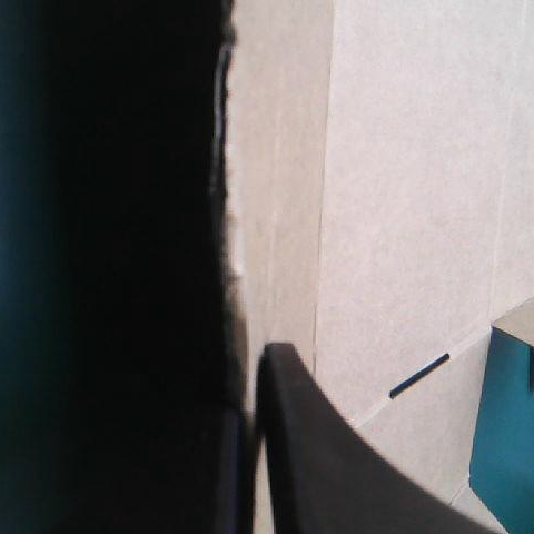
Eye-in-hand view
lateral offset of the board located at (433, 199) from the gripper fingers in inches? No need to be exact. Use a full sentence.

The left-right offset of the board located at (433, 199) with respect to the end effector is 3 inches right.

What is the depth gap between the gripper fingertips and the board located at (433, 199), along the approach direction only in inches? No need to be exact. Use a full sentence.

To be level with the board located at (433, 199), the gripper must still advance 4 inches.

